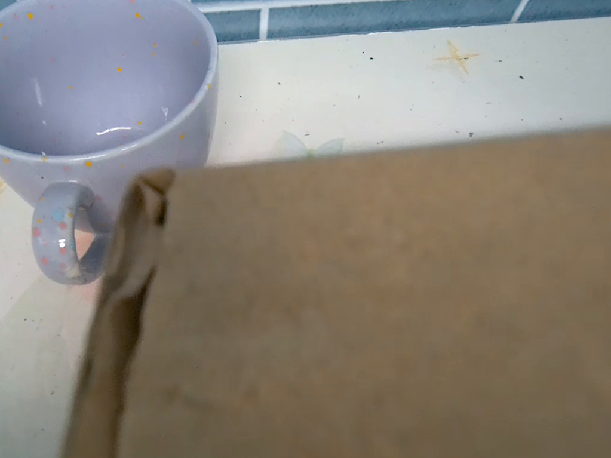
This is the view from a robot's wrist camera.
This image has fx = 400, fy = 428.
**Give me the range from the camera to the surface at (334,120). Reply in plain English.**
The camera's distance to the surface at (334,120) comes out to 11.6 inches.

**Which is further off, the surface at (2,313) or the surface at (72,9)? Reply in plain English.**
Out of the surface at (2,313) and the surface at (72,9), the one further from the camera is the surface at (72,9).

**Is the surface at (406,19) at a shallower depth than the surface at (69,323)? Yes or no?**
No

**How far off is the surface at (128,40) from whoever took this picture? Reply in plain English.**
The distance from the camera to the surface at (128,40) is 8.9 inches.

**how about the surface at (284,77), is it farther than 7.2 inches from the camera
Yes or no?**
Yes

